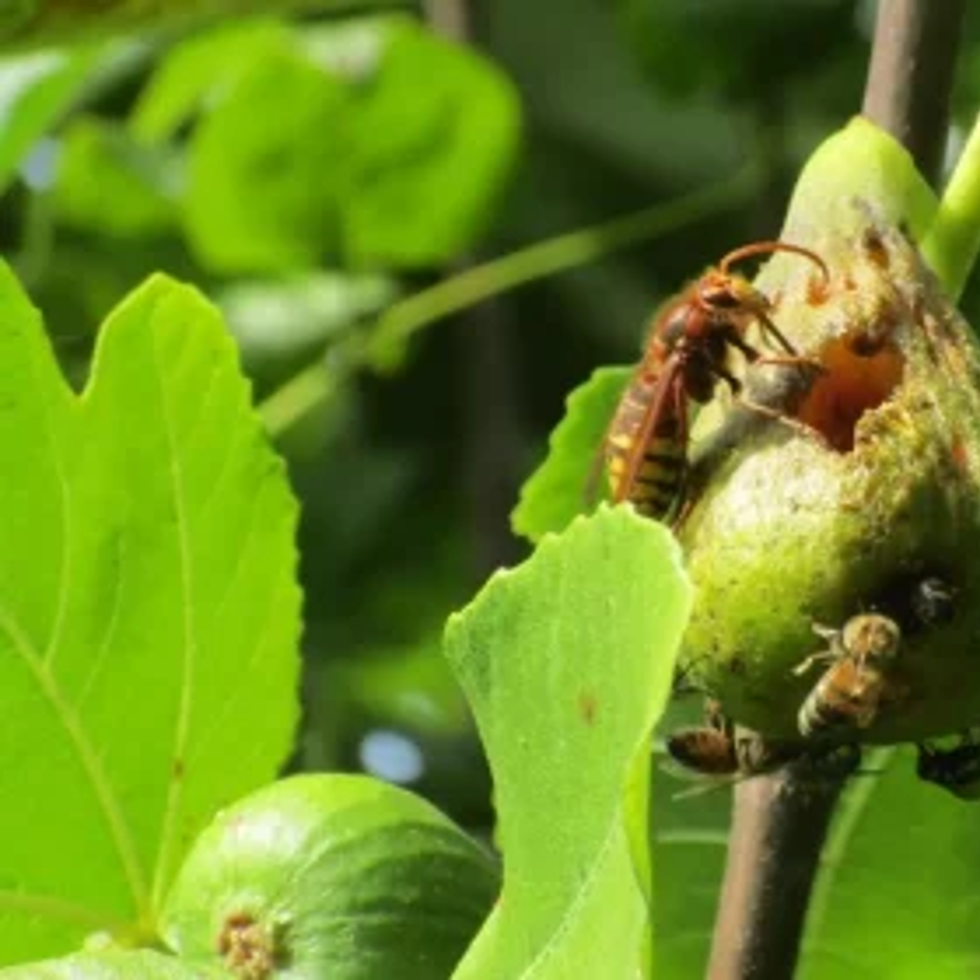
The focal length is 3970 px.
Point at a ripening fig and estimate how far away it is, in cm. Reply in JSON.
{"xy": [869, 481], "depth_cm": 36.1}
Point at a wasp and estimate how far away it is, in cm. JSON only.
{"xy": [687, 379], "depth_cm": 38.6}
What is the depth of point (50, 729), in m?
0.453
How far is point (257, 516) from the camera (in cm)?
45.9
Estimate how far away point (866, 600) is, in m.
0.357
